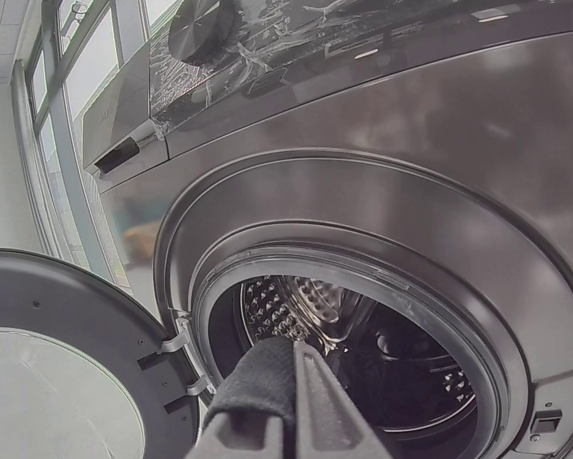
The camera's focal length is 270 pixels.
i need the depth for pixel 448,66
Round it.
0.10 metres

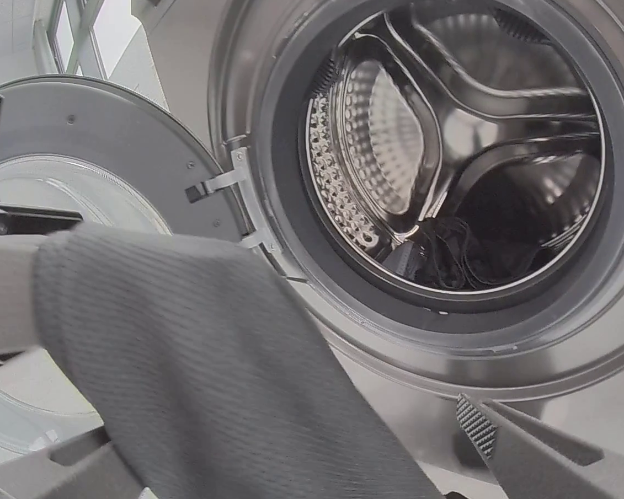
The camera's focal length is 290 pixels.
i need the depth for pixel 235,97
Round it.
0.26 metres

